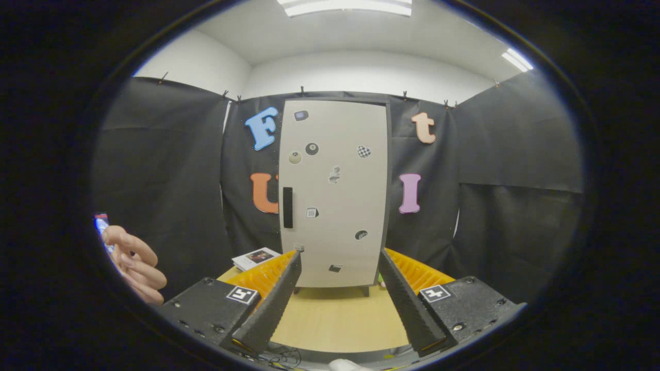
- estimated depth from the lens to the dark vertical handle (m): 0.56
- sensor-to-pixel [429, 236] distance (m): 1.11
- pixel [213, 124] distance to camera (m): 0.93
